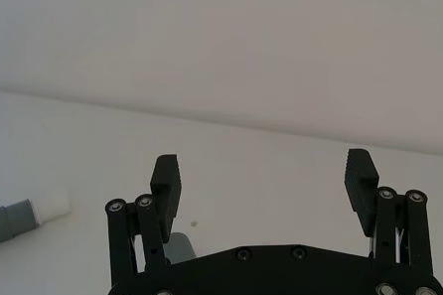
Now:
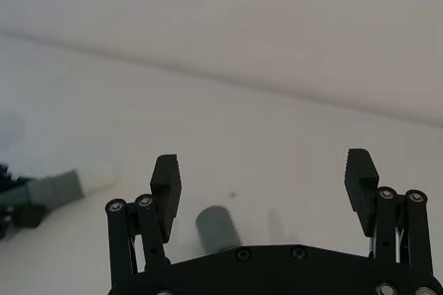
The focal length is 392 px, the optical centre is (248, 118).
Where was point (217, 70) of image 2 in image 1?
[176, 103]
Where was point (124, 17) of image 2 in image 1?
[84, 56]
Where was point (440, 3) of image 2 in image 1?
[377, 31]
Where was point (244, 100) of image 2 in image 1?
[203, 130]
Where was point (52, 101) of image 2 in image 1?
[9, 138]
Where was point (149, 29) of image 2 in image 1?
[109, 66]
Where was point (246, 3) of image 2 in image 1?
[202, 38]
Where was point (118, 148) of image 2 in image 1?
[76, 179]
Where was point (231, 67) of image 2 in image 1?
[191, 100]
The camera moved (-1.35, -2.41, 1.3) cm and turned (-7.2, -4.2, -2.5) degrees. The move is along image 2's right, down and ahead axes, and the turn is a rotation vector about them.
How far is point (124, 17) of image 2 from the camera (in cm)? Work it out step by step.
Same point in image 1: (84, 56)
Lens distortion: small
With the camera's turn undone = (84, 56) rotated by (7.2, 4.2, 2.5) degrees = (117, 0)
Shift in y = 0 - 17 = -17 px
Pixels from centre = 0 - 118 = -118 px
Depth = (focal length · move down - pixels from centre · move ahead) / shift = (392 · (-2.41) - (-118) · 1.3) / (-17) = (-944.72 - (-153.4)) / (-17) = -791.32 / (-17) = 46.5 cm
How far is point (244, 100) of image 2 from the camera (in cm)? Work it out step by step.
Same point in image 1: (203, 130)
Lens distortion: small
With the camera's turn undone = (203, 130) rotated by (7.2, 4.2, 2.5) degrees = (232, 79)
Shift in y = 79 - 100 = -21 px
Pixels from centre = 79 - 118 = -39 px
Depth = (focal length · move down - pixels from centre · move ahead) / shift = (392 · (-2.41) - (-39) · 1.3) / (-21) = (-944.72 - (-50.7)) / (-21) = -894.02 / (-21) = 42.6 cm
